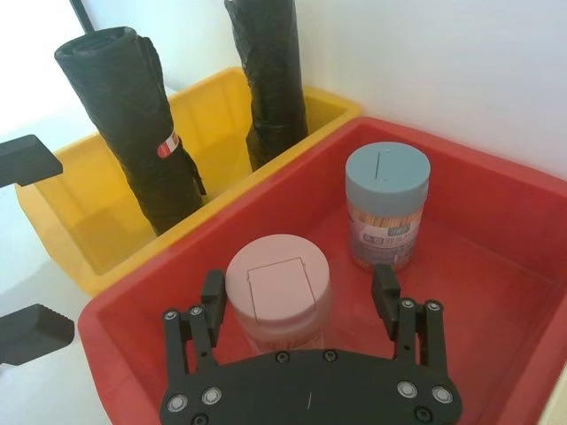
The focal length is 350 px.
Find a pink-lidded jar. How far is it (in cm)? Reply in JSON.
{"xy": [278, 281], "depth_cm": 16.1}
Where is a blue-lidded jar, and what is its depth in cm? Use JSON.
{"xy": [386, 172], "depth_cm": 20.4}
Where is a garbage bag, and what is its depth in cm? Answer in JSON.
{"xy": [111, 65], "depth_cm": 18.8}
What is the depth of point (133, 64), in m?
0.196
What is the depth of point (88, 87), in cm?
19.2
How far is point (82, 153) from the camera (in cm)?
30.4
